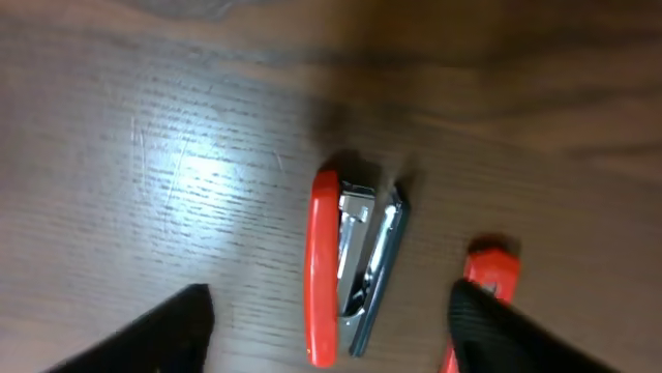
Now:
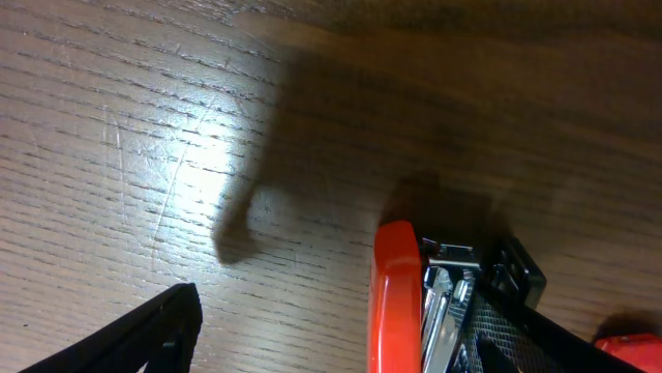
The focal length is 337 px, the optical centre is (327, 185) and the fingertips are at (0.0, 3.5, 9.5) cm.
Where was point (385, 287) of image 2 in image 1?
[315, 209]
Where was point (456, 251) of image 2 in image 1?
[362, 189]
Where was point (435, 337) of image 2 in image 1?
[348, 244]
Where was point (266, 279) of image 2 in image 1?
[244, 231]
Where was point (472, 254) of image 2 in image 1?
[372, 192]
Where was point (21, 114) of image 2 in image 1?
[76, 128]
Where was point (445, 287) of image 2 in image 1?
[353, 210]
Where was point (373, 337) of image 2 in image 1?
[308, 244]
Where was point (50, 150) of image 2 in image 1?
[94, 150]
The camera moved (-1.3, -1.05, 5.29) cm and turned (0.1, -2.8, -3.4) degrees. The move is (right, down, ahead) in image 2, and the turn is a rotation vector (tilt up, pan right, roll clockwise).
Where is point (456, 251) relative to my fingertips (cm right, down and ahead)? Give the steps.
Match in image 1: (362, 189)
Lens distortion: small
Corrected for the turn = (362, 189) rotated by (-0.1, 2.8, 3.4) degrees = (378, 192)
Disparity in x = 378 - 456 = -78 px
Pixels from centre = 378 - 327 = 51 px
Depth = (focal length * move right - pixels from centre * move ahead) / disparity = (337 * (-1.3) - 51 * 5.29) / (-78) = (-438.1 - 269.79) / (-78) = -707.89 / (-78) = 9.1 cm
Right of the camera = (x - centre x) * depth / focal length = (456 - 327) * 9.1 / 337 = 3.5 cm
Down from the camera = (y - centre y) * depth / focal length = (251 - 185) * 9.1 / 337 = 1.8 cm
Offset = (right, down, depth) - fingertips = (3.5, 1.8, 9.1) - (0.0, 3.5, 9.5) = (3.5, -1.7, -0.4) cm
Between the fingers? maybe
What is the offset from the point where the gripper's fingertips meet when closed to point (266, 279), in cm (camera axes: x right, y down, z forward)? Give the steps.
Match in image 1: (244, 231)
Lens distortion: small
Corrected for the turn = (244, 231) rotated by (-0.1, 2.8, 3.4) degrees = (259, 227)
Disparity in y = 227 - 279 = -52 px
Pixels from centre = 227 - 185 = 42 px
Depth = (focal length * move down - pixels from centre * move ahead) / disparity = (337 * (-1.05) - 42 * 5.29) / (-52) = (-353.85 - 222.18) / (-52) = -576.03 / (-52) = 11.1 cm
Right of the camera = (x - centre x) * depth / focal length = (266 - 327) * 11.1 / 337 = -2.0 cm
Down from the camera = (y - centre y) * depth / focal length = (279 - 185) * 11.1 / 337 = 3.1 cm
Offset = (right, down, depth) - fingertips = (-2.0, 3.1, 11.1) - (0.0, 3.5, 9.5) = (-2.0, -0.4, 1.6) cm
Between the fingers? no
